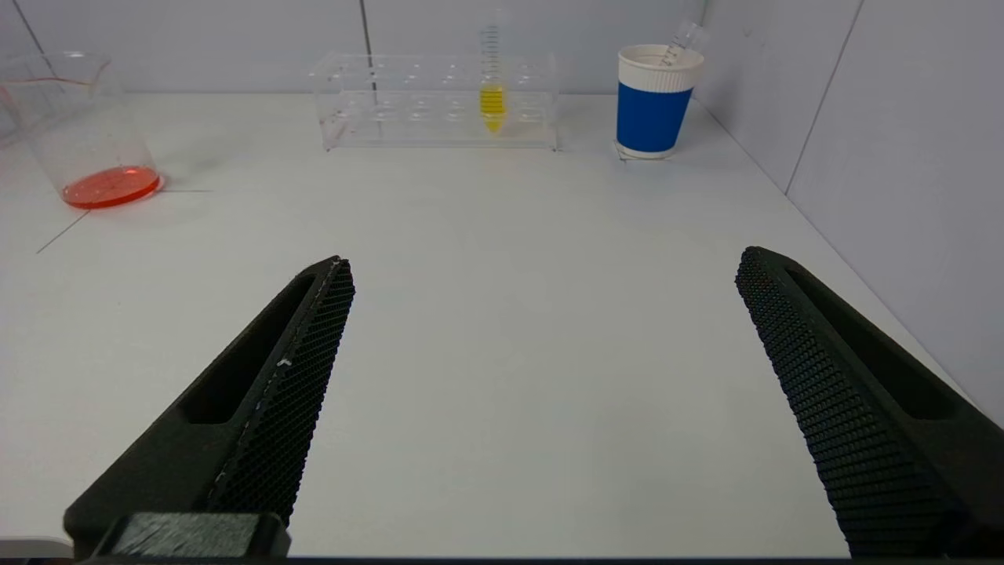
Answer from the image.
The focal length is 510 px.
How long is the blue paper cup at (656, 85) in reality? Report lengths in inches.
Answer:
I'd put the blue paper cup at (656, 85) at 4.3 in.
